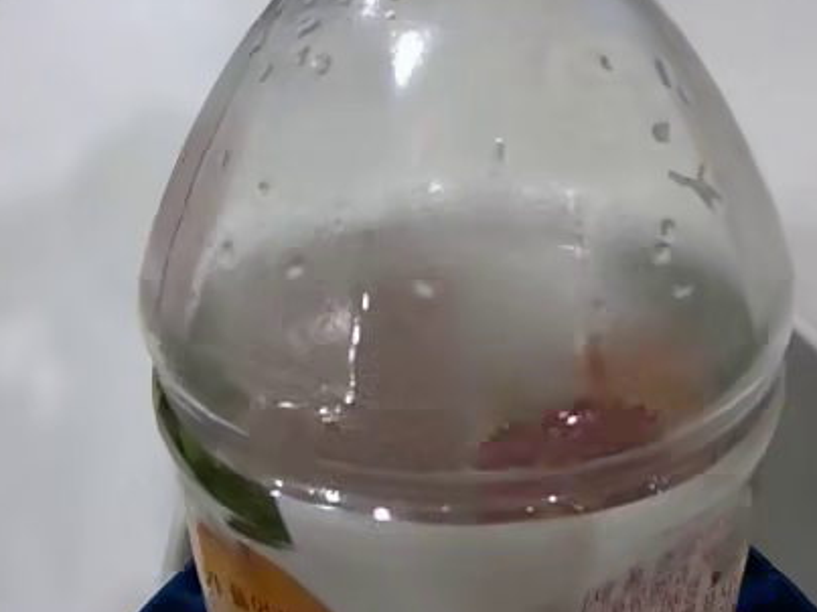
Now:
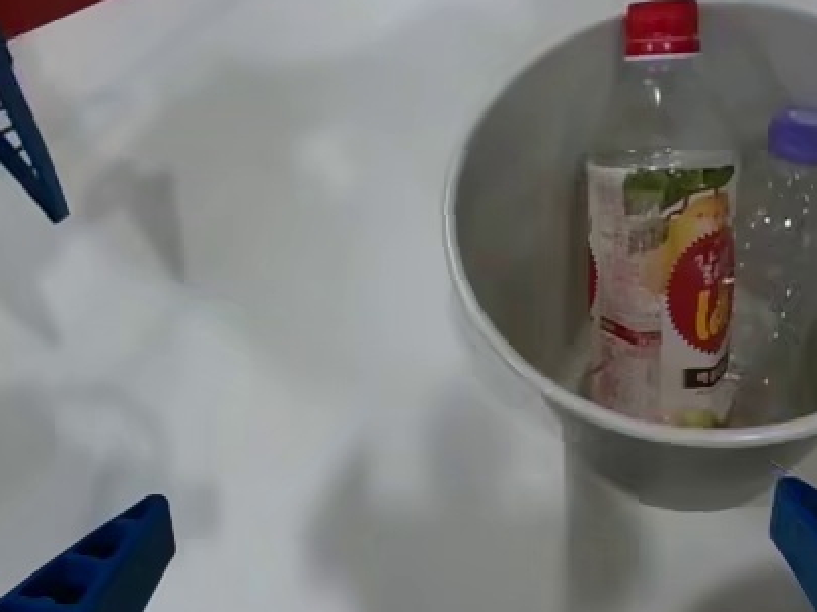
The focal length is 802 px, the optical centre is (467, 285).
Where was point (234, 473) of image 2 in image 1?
out of view
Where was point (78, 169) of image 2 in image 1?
out of view
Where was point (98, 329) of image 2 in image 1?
out of view
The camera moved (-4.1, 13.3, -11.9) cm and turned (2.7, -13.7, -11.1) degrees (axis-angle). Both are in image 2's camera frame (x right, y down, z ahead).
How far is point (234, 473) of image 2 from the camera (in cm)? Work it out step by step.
Same point in image 1: out of view, so can't triangulate
Depth: about 53.9 cm
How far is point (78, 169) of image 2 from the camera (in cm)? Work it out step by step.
Same point in image 1: out of view, so can't triangulate
Depth: about 69.9 cm
